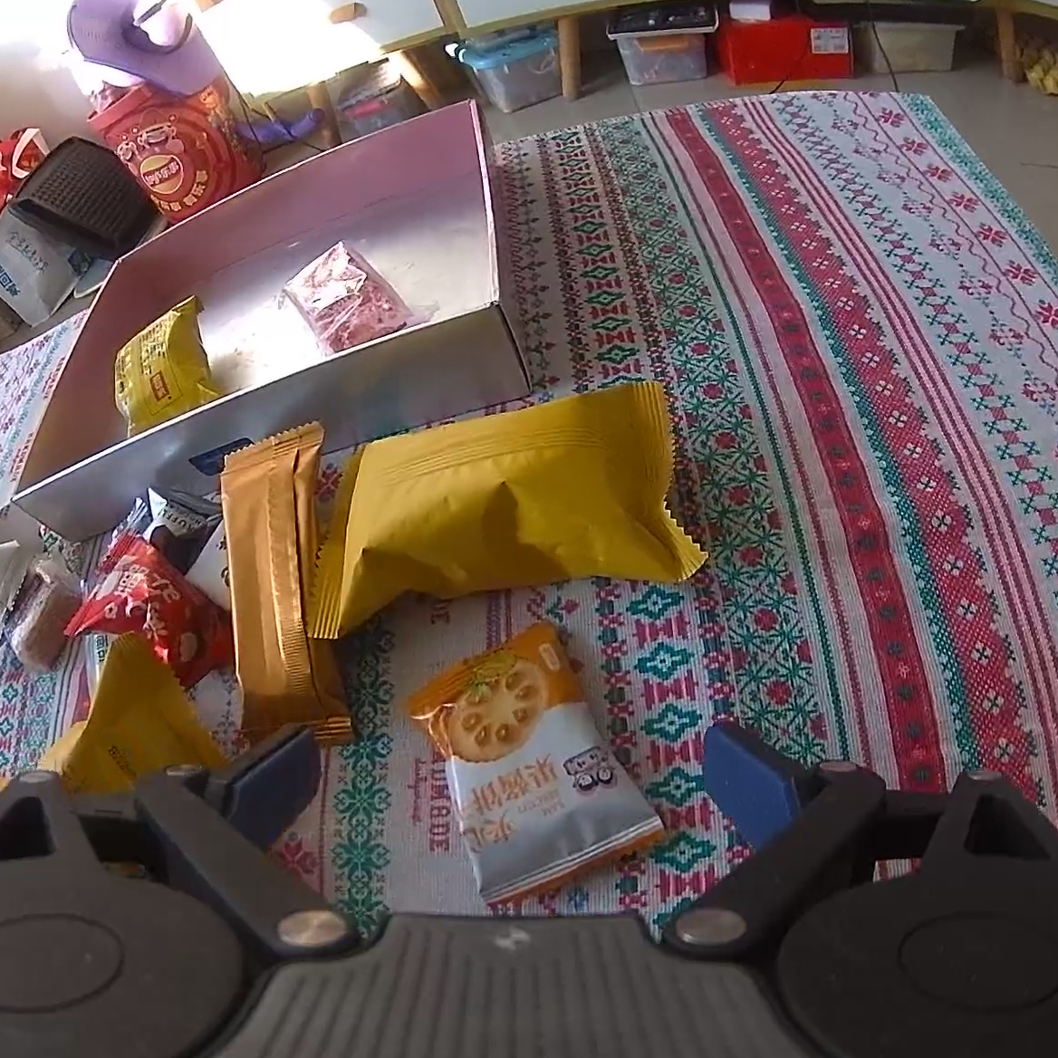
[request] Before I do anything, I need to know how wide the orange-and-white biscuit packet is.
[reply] about 0.043 metres
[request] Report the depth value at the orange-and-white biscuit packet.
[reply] about 0.171 metres
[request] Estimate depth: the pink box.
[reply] about 0.239 metres
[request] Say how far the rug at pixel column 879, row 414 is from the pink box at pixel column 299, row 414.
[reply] about 0.209 metres
